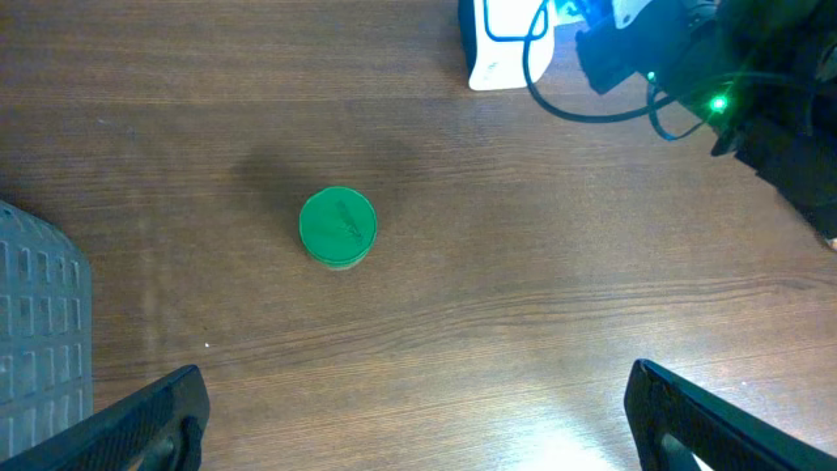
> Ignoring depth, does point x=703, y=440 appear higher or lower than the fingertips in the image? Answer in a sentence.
In the image, point x=703, y=440 appears lower than the fingertips.
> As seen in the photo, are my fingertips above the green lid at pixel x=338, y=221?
No.
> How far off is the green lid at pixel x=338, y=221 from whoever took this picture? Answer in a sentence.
The green lid at pixel x=338, y=221 is at a depth of 36.3 centimeters.
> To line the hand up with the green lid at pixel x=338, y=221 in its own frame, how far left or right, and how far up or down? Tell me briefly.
It's 6.9 centimeters to the left and 7.6 centimeters down.
